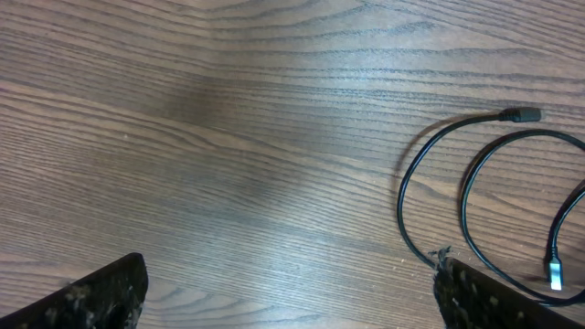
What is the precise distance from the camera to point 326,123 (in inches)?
9.78

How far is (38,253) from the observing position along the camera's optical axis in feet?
0.917

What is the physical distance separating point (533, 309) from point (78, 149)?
1.003ft

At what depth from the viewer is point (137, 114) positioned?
0.801ft

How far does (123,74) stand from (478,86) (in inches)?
11.32

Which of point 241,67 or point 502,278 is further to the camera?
point 502,278

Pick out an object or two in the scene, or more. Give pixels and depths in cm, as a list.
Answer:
- black plug (523,115): 24.5 cm
- silver-tipped plug (555,272): 28.1 cm

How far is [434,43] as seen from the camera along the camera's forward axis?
0.232 metres

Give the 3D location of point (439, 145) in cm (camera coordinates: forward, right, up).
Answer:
(25.5, 12.5, 1.7)

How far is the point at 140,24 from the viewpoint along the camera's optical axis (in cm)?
22.6

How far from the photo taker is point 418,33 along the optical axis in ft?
0.755

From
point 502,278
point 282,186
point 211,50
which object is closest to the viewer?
point 211,50

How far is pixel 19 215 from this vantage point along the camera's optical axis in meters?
0.268

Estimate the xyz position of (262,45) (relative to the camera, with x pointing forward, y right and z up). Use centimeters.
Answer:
(23.1, -2.5, 9.4)

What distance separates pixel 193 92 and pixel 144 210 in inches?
4.60

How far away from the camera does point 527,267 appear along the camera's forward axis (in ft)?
0.947

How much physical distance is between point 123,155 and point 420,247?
282 millimetres

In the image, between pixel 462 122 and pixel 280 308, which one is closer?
pixel 462 122
